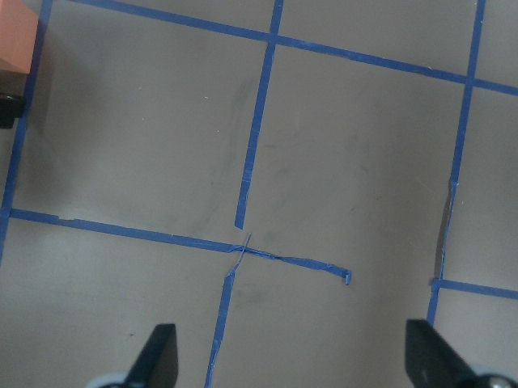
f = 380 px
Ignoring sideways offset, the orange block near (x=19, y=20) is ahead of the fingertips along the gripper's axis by 23 centimeters.
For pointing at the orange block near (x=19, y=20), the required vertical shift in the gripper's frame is up.
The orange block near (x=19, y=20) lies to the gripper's left.
